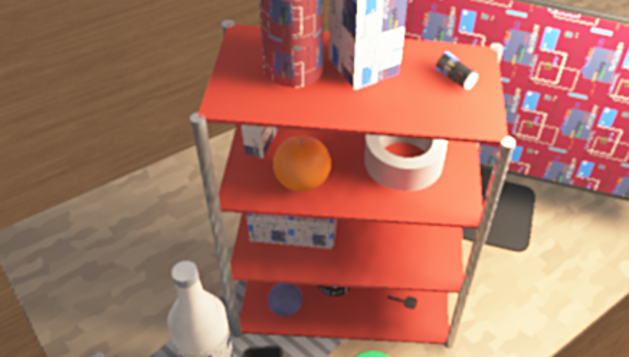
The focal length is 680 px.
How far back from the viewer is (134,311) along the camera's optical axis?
1.213m

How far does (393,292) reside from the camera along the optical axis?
121.3 cm

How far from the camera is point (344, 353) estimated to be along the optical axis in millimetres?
1150

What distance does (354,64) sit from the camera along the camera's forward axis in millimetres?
799

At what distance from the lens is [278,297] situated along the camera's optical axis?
3.782 ft

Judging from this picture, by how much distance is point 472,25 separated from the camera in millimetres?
1024

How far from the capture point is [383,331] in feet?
3.820

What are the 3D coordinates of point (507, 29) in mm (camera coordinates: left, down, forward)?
(-295, -229, 1009)

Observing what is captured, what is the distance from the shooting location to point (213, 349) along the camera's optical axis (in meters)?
0.999

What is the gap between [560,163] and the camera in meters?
1.174

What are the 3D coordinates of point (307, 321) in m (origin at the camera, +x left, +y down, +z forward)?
(0.009, 0.242, 1.181)
